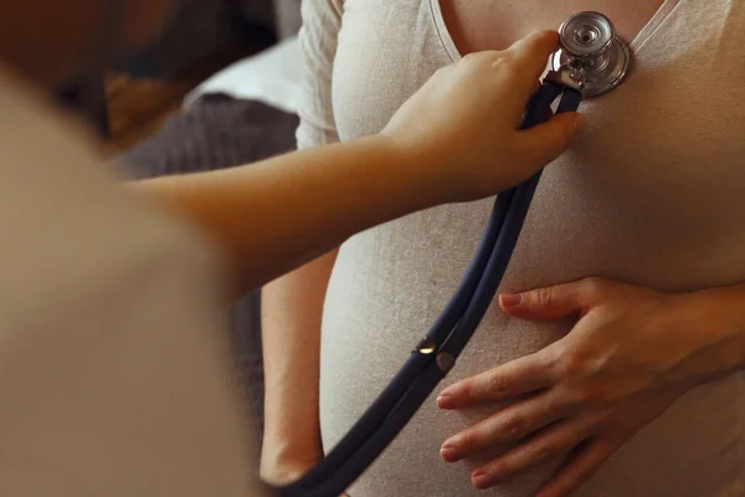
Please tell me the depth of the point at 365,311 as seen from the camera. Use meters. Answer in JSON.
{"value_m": 1.192}
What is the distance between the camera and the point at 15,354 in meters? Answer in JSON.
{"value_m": 0.628}
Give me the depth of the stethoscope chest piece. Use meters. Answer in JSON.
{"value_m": 0.999}
